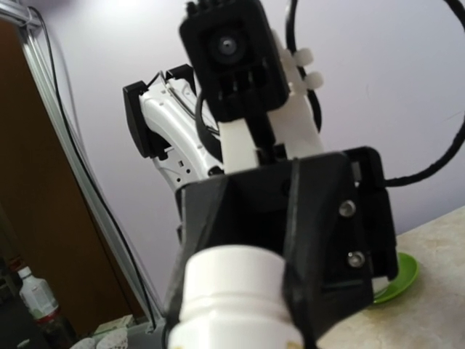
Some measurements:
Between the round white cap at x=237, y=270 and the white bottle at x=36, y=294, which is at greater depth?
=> white bottle
